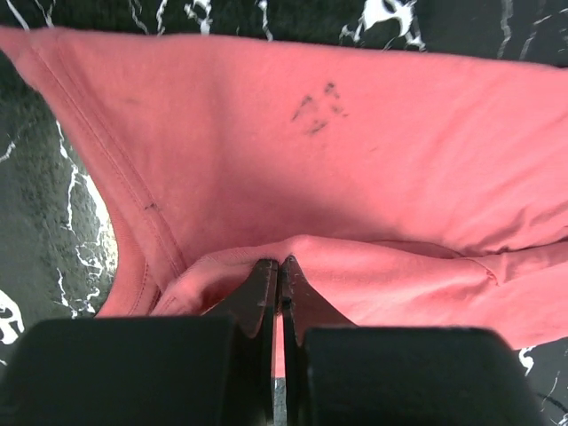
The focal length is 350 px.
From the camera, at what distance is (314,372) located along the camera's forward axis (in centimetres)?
3.2

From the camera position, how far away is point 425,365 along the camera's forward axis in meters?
0.032

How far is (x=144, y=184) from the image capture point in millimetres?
169

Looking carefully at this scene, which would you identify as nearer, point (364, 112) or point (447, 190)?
point (364, 112)

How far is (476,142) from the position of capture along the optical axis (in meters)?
0.211

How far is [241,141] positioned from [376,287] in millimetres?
116

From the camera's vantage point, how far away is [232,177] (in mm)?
181

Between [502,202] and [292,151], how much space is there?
15.8 cm

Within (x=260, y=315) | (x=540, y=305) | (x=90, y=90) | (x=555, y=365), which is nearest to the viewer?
(x=260, y=315)

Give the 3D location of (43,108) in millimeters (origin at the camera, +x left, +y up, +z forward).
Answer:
(109, 49, 155)

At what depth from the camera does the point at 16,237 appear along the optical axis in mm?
174

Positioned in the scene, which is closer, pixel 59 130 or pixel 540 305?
pixel 59 130

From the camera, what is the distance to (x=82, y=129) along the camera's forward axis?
152mm

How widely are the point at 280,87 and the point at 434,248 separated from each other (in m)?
0.152

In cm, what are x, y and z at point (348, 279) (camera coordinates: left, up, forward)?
(-3.6, -3.6, 20.0)

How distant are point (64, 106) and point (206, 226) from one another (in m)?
0.085

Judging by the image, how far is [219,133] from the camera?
169 millimetres
